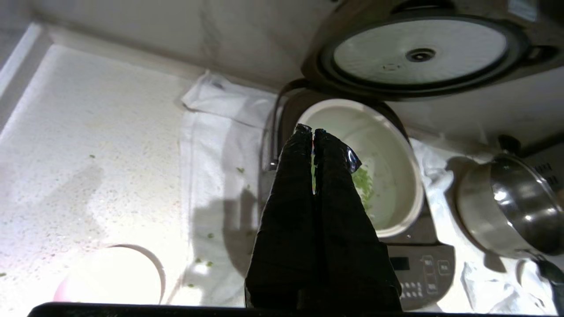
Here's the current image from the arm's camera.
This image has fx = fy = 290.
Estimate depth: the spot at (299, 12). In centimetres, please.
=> 50.4 centimetres
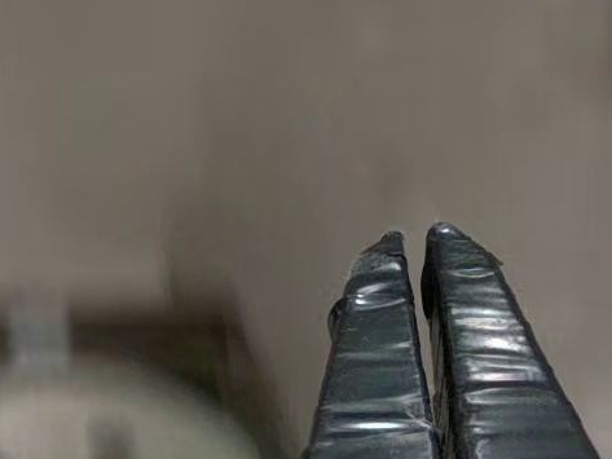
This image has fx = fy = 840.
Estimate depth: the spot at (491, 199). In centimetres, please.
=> 60.9 centimetres
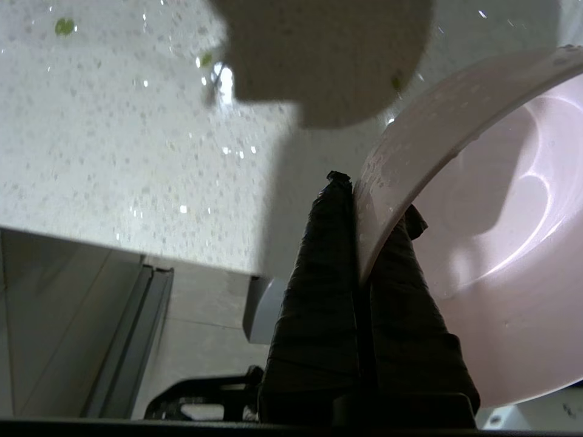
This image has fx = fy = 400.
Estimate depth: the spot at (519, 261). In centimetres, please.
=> 17.4 centimetres
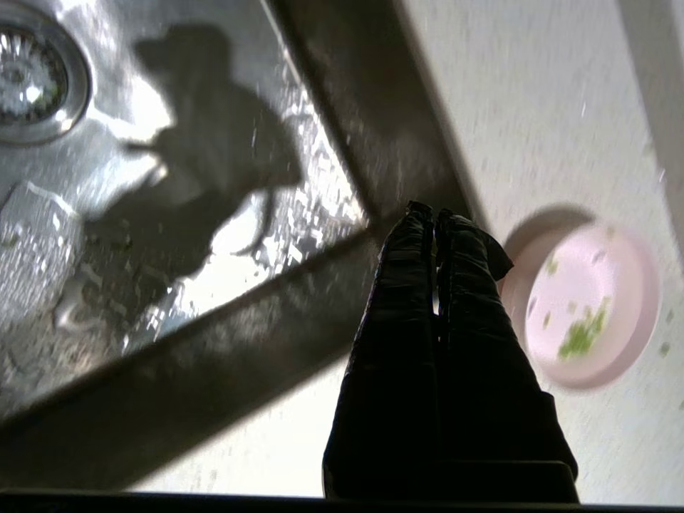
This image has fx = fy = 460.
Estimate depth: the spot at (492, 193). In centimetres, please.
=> 34.0 centimetres
